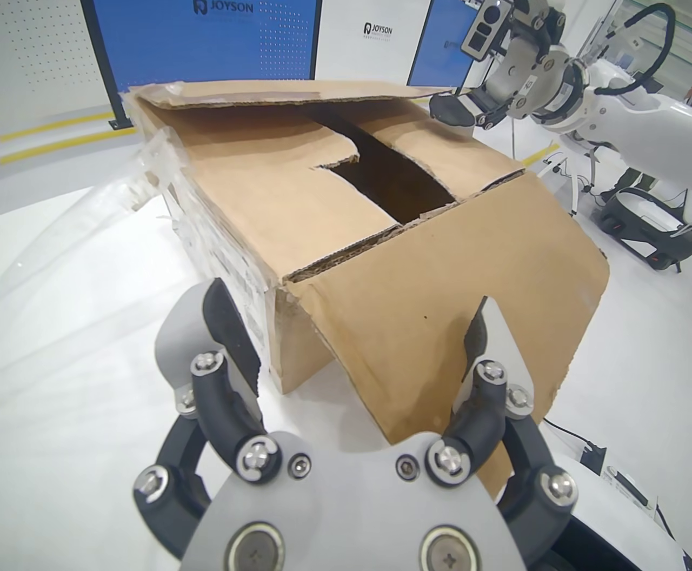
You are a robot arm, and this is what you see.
From where the picture was taken, the spot at 552,279 is about seventeen centimetres away.
Of the two, the spot at 291,239 and the spot at 466,107, the farther is the spot at 466,107.
Seen from the camera, the spot at 135,258 lies further off than the spot at 379,256 by about fifteen centimetres.
The straight-line distance between the spot at 466,107 and the spot at 587,178 is three hundred forty-six centimetres.
As the crow flies, the spot at 135,258 to the spot at 516,357 is thirty-seven centimetres.
